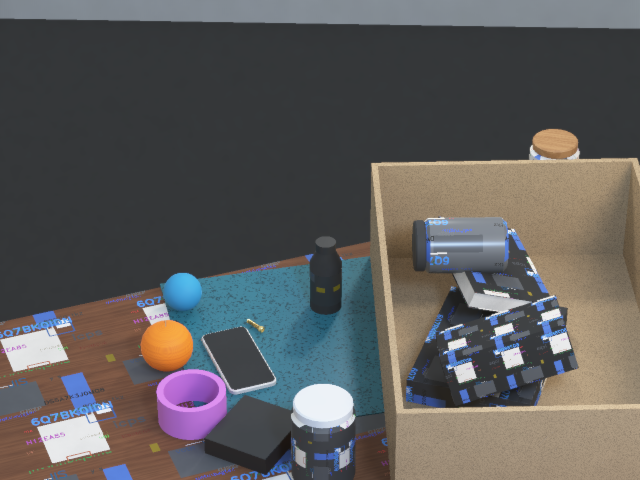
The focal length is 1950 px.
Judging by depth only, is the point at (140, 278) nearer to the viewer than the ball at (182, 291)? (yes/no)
no
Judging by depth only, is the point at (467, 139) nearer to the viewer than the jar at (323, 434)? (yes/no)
no
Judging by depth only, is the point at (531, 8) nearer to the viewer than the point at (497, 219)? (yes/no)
no
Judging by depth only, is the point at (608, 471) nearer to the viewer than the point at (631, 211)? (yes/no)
yes
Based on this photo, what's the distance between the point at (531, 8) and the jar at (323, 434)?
around 3.21 meters
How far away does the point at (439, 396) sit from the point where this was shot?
around 2.68 meters
